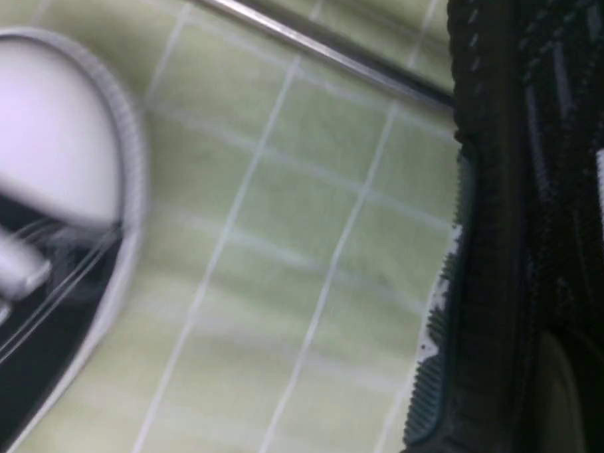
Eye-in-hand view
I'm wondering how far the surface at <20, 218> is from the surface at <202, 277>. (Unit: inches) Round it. about 3 inches
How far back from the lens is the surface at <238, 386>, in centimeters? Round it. about 26 centimeters
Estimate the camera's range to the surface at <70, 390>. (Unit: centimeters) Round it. about 25 centimeters
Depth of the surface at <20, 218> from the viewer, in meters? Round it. about 0.20 meters
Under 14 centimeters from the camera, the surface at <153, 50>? no
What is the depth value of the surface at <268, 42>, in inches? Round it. about 11 inches
